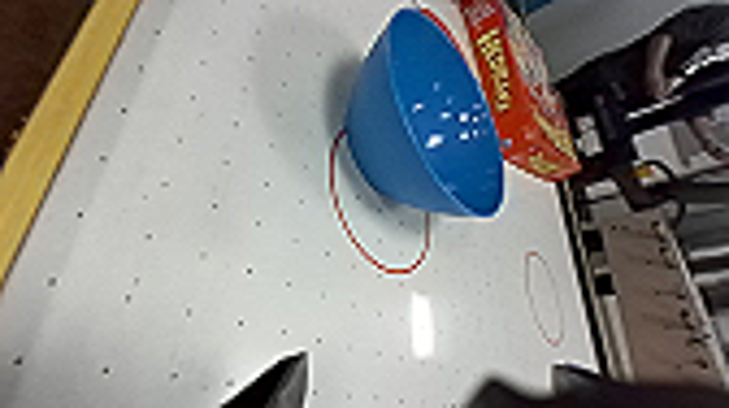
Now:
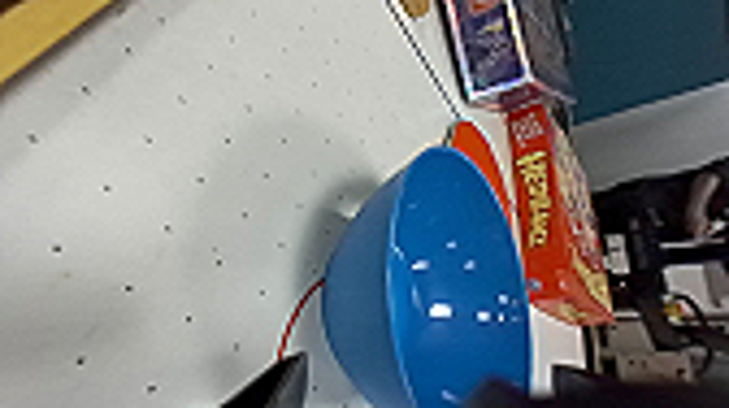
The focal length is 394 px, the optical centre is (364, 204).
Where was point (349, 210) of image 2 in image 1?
[350, 81]
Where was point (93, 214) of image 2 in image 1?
[200, 78]
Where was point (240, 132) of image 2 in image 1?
[264, 24]
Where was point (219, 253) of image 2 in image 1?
[275, 106]
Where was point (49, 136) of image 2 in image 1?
[161, 30]
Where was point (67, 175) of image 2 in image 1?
[179, 54]
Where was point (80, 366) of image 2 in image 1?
[224, 166]
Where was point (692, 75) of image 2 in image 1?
out of view
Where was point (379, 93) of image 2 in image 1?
out of view
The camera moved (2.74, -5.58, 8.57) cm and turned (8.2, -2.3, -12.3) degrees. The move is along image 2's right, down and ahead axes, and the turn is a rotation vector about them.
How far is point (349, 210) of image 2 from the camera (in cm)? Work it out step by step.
Match in image 1: (350, 81)
Lens distortion: small
With the camera's turn undone = (350, 81) rotated by (-8.2, 2.3, 12.3) degrees = (386, 142)
Parallax in y = 142 - 210 = -68 px
Pixels from centre = 142 - 204 = -62 px
Depth = (focal length * move down - pixels from centre * move ahead) / parallax = (394 * (-5.58) - (-62) * 8.57) / (-68) = (-2198.52 - (-531.34)) / (-68) = -1667.18 / (-68) = 24.5 cm
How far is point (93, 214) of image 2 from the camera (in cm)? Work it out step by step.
Match in image 1: (200, 78)
Lens distortion: small
With the camera's turn undone = (200, 78) rotated by (-8.2, 2.3, 12.3) degrees = (247, 110)
Parallax in x = 247 - 93 = 154 px
Pixels from centre = 247 - 364 = -117 px
Depth = (focal length * move right - pixels from centre * move ahead) / parallax = (394 * 2.74 - (-117) * 8.57) / 154 = (1079.56 - (-1002.69)) / 154 = 2082.25 / 154 = 13.5 cm
